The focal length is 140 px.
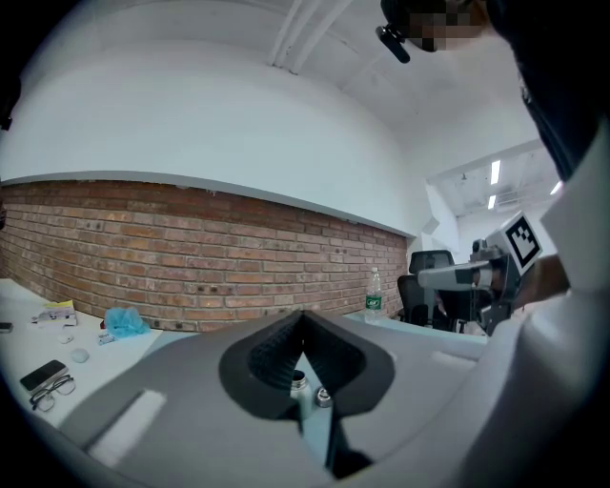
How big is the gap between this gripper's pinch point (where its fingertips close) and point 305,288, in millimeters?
697

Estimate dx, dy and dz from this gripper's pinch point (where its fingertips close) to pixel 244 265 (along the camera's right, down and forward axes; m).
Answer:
(-0.281, 0.049, 0.535)

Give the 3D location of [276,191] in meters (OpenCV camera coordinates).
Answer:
(-0.119, -0.237, 0.629)

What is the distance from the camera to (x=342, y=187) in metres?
0.841

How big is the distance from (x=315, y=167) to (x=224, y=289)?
2.548 ft

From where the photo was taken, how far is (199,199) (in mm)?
577

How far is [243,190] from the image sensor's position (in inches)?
23.35

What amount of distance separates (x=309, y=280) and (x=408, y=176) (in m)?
1.786

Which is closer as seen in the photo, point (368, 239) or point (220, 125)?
point (220, 125)

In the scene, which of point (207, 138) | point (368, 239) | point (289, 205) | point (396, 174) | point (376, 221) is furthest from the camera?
point (396, 174)

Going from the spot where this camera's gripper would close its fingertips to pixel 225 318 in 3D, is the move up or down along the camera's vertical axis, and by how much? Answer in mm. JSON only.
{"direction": "down", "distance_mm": 286}

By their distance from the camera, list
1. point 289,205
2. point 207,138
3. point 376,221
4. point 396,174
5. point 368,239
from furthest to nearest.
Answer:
point 396,174 → point 368,239 → point 376,221 → point 289,205 → point 207,138

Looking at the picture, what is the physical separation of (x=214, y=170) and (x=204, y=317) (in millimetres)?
631

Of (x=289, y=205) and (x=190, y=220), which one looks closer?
(x=190, y=220)

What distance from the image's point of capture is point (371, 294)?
0.723 m

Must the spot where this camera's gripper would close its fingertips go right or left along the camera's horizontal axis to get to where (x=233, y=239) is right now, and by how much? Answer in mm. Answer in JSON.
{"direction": "left", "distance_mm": 333}

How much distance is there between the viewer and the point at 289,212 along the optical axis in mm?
792

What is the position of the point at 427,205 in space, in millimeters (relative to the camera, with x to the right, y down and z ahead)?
(1369, -422, 1288)

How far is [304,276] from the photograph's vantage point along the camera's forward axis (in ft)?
2.584

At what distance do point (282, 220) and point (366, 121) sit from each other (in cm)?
151.5

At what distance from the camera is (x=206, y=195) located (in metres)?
0.593

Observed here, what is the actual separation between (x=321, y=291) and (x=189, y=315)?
0.687 metres

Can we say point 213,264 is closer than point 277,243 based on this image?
Yes

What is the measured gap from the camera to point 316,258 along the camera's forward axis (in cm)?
84.2

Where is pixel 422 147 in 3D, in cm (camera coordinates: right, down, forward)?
(148.5, -120.1, 130.2)

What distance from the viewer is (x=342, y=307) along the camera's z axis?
2.921ft

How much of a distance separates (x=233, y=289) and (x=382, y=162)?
5.162 feet
